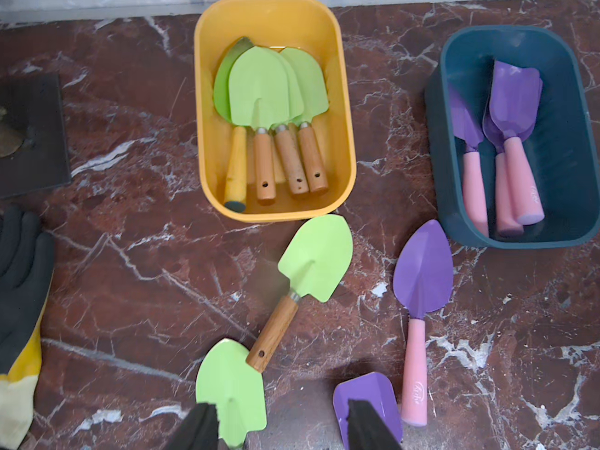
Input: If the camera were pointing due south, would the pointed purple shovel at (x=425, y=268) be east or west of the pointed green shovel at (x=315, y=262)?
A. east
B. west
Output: B. west
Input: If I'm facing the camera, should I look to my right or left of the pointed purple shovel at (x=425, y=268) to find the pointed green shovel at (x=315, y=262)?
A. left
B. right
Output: B. right
